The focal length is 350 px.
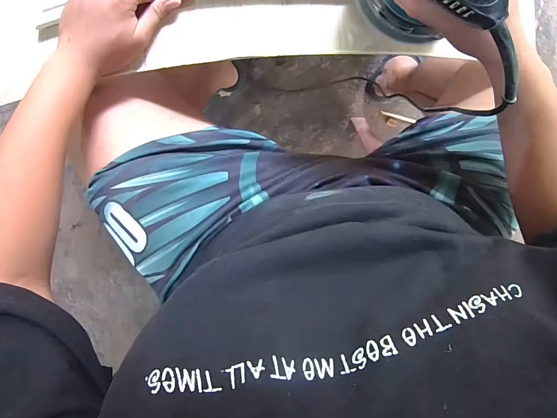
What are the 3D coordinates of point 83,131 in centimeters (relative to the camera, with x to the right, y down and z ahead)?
(-23.5, -8.8, 36.0)

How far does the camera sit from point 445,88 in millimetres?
500

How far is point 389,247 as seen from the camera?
0.222m

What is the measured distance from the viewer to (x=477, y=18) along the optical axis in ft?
0.637

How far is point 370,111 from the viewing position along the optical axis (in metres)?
0.905

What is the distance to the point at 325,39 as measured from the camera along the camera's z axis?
34.4cm

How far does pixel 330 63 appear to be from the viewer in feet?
2.747

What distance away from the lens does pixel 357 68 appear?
0.866 m

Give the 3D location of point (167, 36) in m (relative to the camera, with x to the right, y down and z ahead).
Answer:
(-0.126, -0.185, 0.331)

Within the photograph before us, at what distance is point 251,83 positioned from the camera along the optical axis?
2.875ft

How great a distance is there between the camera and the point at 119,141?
1.207 feet
